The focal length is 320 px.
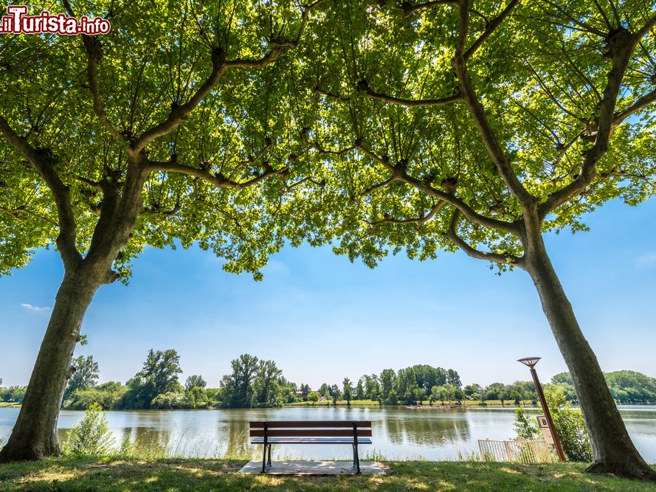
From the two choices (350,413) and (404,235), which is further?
(350,413)

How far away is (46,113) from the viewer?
9282 mm

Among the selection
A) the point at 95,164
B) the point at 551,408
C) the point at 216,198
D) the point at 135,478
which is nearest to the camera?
the point at 135,478

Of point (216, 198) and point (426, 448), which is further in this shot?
point (426, 448)

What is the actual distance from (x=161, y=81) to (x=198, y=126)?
5.31ft

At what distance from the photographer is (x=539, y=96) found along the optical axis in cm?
1000

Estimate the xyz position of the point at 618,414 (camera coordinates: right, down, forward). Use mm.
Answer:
(5743, 3315, 6410)

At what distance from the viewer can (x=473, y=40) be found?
858 cm

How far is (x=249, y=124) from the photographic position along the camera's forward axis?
10.3m

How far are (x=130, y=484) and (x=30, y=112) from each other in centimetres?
993

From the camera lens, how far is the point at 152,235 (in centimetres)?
1306

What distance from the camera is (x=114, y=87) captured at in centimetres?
887

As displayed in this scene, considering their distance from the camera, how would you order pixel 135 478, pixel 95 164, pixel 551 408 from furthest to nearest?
pixel 551 408, pixel 95 164, pixel 135 478

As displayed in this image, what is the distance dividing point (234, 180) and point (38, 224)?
8046mm

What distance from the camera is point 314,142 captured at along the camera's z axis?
11034 millimetres

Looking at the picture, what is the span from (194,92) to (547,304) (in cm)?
1122

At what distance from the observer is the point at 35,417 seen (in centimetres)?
618

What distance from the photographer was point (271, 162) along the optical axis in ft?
36.0

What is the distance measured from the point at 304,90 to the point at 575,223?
11511 millimetres

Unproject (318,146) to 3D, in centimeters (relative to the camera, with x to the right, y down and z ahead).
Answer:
(-33, -340, 1101)

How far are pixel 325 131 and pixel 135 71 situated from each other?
5.84 meters

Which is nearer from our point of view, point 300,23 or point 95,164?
point 300,23

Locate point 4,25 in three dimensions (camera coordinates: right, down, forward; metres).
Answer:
(-7.14, -4.88, 7.14)
